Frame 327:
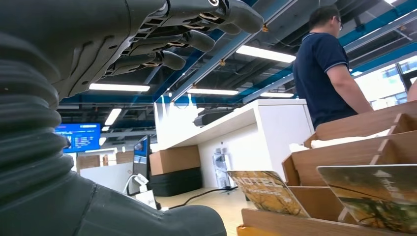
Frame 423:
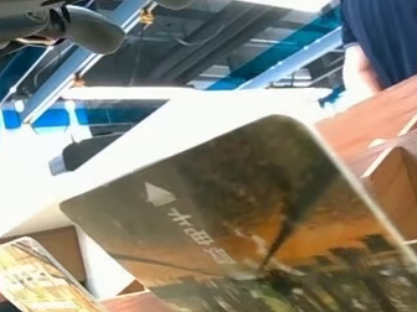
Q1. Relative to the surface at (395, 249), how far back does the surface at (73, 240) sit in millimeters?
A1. Around 980 mm deeper.

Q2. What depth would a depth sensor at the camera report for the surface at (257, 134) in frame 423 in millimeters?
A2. 56 mm, roughly.

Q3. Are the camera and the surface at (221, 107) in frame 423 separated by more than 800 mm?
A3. no

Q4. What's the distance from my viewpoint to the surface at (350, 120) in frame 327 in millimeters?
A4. Roughly 244 mm.

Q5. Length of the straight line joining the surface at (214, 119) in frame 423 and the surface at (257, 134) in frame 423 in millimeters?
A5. About 466 mm.

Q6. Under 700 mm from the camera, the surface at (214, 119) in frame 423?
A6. yes

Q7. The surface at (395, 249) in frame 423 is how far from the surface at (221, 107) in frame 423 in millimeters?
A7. They're about 472 mm apart.

